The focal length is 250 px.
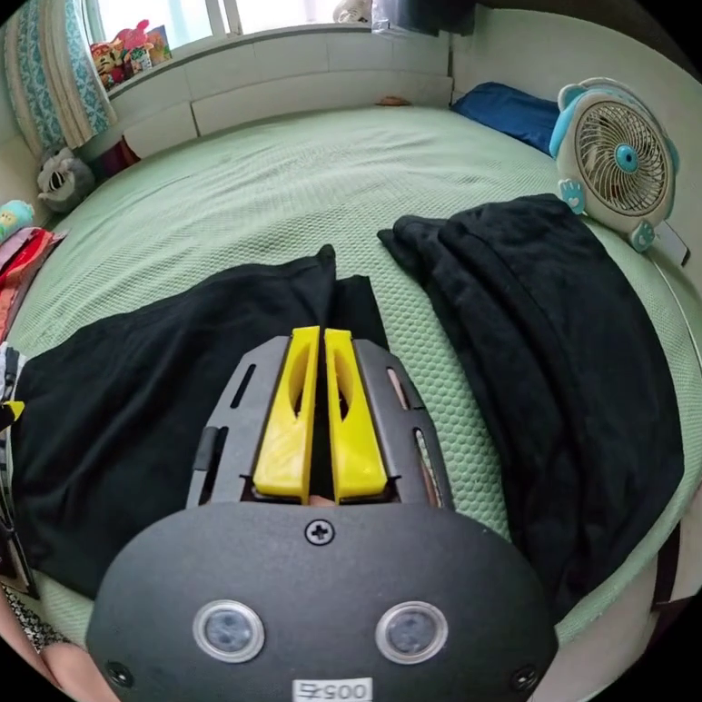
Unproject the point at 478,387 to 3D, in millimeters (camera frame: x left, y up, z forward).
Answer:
(-90, -26, 167)

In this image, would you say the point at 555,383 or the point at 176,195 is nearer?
the point at 555,383

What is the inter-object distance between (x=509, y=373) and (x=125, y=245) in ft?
2.10

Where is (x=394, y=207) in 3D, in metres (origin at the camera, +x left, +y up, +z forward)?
(-0.066, 0.208, 0.332)

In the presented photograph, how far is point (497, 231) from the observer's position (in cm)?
22.1

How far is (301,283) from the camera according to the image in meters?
0.26

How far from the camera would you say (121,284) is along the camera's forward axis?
29.1cm

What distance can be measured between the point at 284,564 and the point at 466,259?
0.23 meters

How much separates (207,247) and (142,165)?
121.6 cm

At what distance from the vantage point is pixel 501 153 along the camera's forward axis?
52.0 centimetres

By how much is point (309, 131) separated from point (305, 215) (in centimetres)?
68.5

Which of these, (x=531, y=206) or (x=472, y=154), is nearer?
(x=531, y=206)

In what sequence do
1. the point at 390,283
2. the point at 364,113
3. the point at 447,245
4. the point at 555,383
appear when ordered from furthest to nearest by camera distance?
the point at 364,113, the point at 390,283, the point at 447,245, the point at 555,383

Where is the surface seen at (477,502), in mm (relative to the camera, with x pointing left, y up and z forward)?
(-95, -112, 157)

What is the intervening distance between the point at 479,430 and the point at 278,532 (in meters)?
0.18

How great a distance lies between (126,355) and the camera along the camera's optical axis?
21.2 centimetres

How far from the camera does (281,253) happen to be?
0.30 meters

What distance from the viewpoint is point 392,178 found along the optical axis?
0.39 metres

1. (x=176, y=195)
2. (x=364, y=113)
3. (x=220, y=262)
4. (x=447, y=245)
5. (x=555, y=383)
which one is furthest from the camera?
(x=364, y=113)

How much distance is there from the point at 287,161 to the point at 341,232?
1.318 ft

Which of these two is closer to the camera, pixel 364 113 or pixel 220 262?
pixel 220 262

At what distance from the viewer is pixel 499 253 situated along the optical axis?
0.619 ft

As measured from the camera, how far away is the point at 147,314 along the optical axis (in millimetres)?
252
